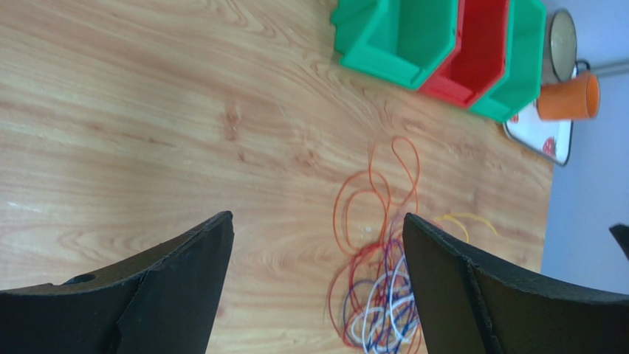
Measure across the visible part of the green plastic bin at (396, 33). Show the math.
Actual size ≈ 13.3 cm
Opposite edges: (335, 45), (454, 45)
Apparent size = 454 − 335 = 119 px
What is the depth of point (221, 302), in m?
0.29
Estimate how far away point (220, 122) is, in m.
0.28
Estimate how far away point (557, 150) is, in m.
0.74
